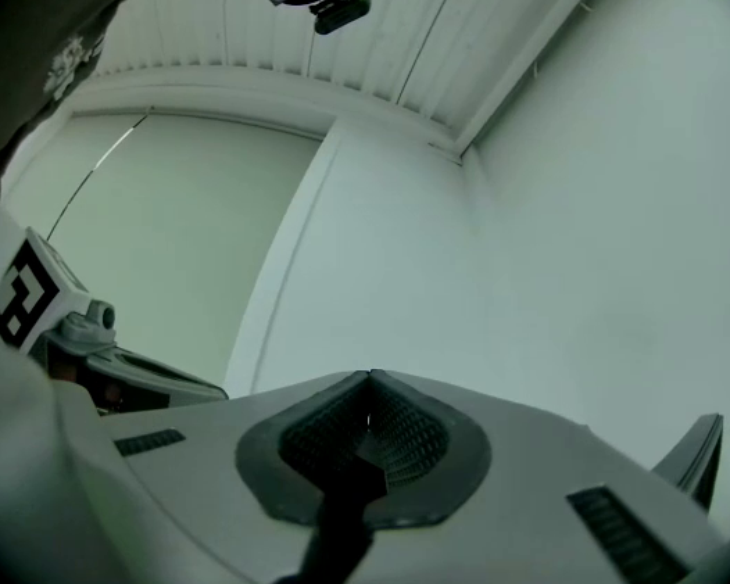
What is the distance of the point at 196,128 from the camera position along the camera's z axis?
3.861 feet

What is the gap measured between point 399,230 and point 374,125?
1.012 metres

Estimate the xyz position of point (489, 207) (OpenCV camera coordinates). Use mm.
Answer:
(738, -491, 1071)

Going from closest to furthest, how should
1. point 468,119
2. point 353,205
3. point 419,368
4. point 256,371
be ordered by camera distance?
1. point 256,371
2. point 419,368
3. point 353,205
4. point 468,119

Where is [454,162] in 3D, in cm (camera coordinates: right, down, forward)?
(70.8, -101.2, 139.9)

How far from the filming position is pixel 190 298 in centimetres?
88.9

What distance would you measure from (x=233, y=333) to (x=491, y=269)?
130.8 centimetres

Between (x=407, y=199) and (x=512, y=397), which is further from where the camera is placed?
(x=407, y=199)

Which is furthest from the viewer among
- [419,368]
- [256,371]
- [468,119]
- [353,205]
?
[468,119]

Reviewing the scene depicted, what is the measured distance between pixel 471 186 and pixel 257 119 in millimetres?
1785

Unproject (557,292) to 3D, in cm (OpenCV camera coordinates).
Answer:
(75.6, 1.8, 65.5)

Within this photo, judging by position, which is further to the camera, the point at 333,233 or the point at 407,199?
the point at 407,199

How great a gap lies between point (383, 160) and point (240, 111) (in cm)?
131.2

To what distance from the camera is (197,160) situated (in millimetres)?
1103

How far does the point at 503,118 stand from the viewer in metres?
1.023

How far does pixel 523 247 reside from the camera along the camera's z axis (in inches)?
33.26

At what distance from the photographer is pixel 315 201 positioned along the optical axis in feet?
3.150

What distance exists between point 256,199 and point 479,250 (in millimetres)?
1372

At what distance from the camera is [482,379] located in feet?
2.797

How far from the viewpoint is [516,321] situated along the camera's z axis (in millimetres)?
809

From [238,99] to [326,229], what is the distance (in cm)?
148.3

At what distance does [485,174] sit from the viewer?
118.8cm

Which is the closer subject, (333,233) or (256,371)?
(256,371)
